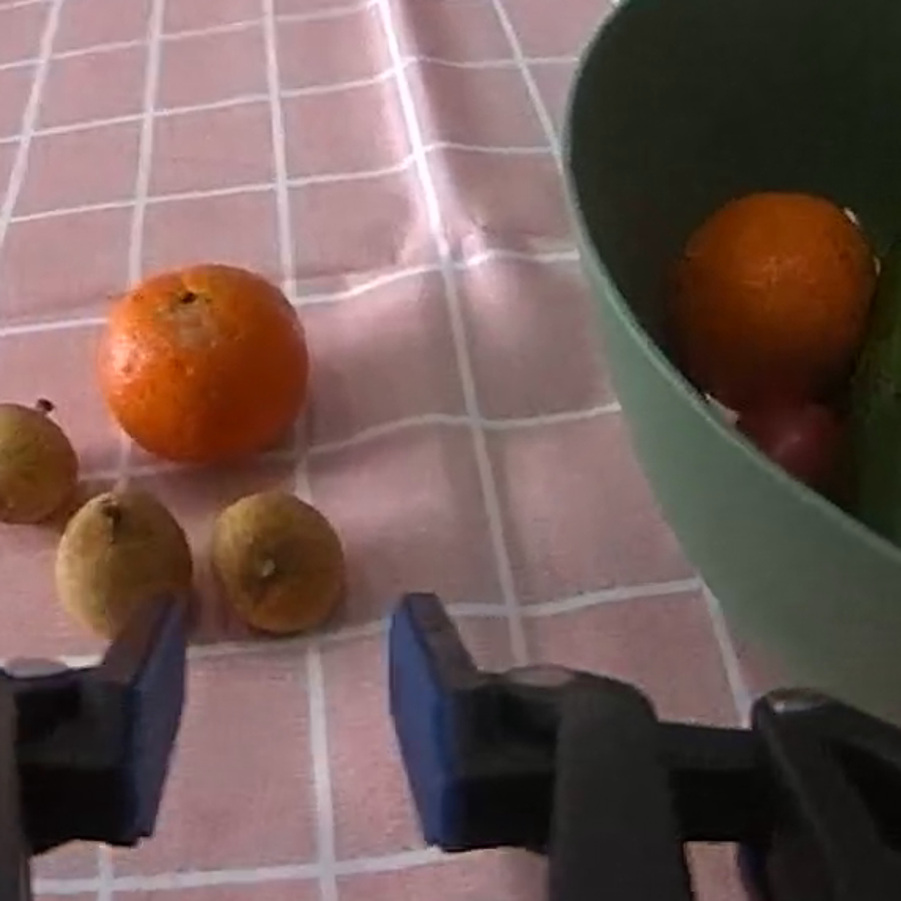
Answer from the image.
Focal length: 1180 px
To move the orange at 207,348 off the picture by the shortest route, should it be slid right or left? left
Moving sideways at a steady speed, the orange at 207,348 would exit the picture quickest by heading which way, right or left? left
Would you be wrong to say the green bowl at 783,57 is in neither the centre nor the left of the picture? no
